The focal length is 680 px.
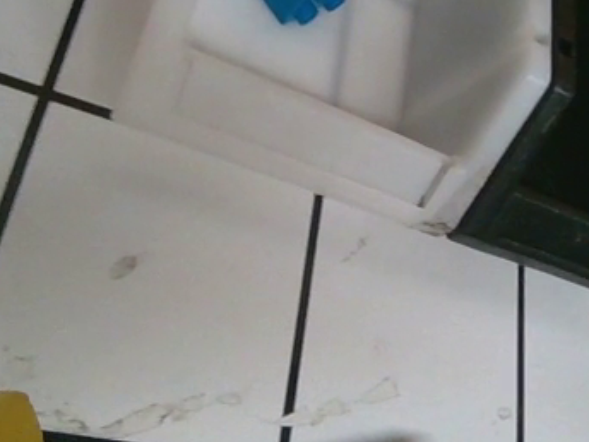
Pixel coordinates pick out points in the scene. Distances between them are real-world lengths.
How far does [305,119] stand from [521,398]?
14.7 cm

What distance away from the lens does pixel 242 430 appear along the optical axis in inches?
8.64

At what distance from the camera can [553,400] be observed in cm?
27.6

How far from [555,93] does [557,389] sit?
13.2 cm

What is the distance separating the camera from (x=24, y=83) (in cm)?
22.1

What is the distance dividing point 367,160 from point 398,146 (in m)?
0.01

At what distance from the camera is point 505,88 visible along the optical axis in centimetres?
22.1

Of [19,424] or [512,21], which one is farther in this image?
[512,21]

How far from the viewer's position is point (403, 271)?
0.26 meters

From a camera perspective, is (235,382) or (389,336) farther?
(389,336)

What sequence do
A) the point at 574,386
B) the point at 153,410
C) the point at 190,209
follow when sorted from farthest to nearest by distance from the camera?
the point at 574,386, the point at 190,209, the point at 153,410

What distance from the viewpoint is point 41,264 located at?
208mm

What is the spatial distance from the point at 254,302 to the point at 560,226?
0.12m

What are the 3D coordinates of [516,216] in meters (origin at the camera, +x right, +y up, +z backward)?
(0.080, 0.002, -0.238)

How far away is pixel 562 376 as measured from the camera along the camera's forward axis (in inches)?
11.08

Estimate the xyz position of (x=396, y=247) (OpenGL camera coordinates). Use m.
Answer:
(0.040, -0.010, -0.264)

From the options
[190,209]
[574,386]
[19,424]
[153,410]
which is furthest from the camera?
[574,386]

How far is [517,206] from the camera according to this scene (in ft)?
0.77

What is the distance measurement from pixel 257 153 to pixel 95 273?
6.1cm

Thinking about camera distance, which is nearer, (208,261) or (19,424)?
(19,424)

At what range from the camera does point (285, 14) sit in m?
0.26

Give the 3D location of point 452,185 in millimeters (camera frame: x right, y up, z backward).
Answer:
(54, 12, -227)
